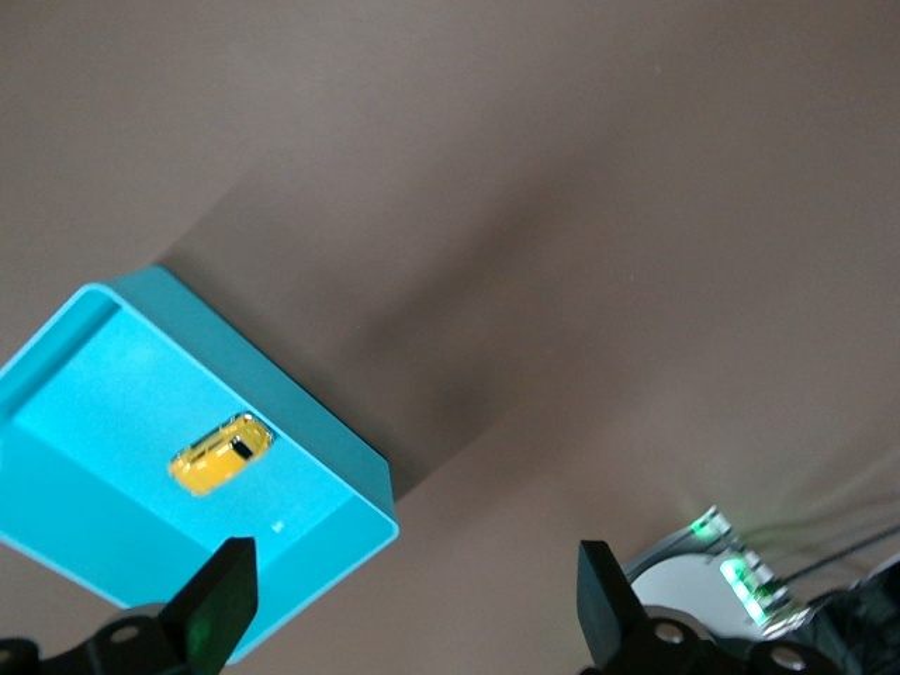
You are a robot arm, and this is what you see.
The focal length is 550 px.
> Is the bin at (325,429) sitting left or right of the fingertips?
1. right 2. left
2.
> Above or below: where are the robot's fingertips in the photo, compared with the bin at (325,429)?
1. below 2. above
1.
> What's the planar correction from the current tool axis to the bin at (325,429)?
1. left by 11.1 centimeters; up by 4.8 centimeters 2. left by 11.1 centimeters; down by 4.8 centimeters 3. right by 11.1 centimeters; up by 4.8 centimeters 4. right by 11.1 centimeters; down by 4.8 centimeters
2.
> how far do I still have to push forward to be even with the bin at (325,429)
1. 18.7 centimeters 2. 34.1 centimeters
2.
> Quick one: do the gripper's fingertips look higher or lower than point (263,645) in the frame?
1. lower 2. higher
2.
